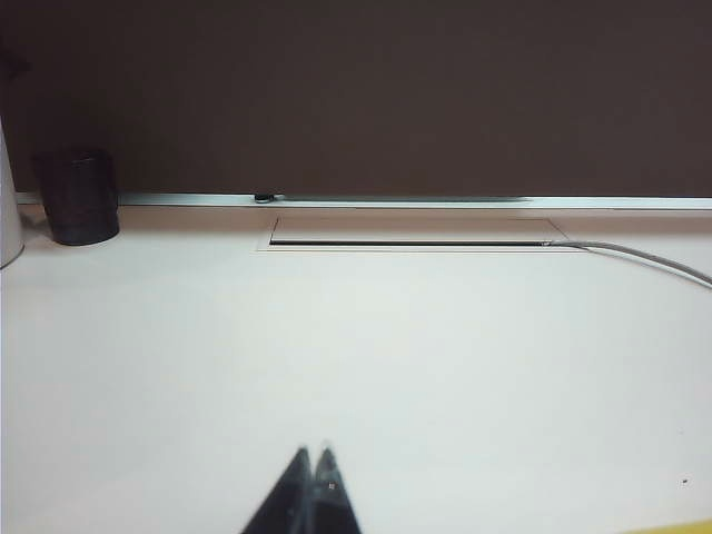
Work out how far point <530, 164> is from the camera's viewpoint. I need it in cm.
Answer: The camera is 70.6 cm from point <530, 164>.
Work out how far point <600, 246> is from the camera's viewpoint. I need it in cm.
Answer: The camera is 62.6 cm from point <600, 246>.
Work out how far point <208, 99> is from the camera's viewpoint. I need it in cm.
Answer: The camera is 65.5 cm from point <208, 99>.
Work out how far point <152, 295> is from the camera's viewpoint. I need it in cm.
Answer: The camera is 49.8 cm from point <152, 295>.
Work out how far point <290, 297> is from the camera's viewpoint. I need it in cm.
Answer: The camera is 49.8 cm from point <290, 297>.
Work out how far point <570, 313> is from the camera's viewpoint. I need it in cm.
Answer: The camera is 48.1 cm from point <570, 313>.
